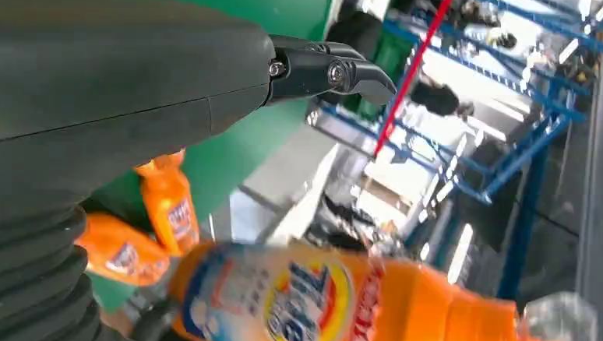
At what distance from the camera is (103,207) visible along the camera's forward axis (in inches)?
21.69

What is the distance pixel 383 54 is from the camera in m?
2.913

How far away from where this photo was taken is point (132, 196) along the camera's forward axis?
1.976ft

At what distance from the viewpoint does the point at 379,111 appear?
10.961ft

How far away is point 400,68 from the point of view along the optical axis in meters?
2.966

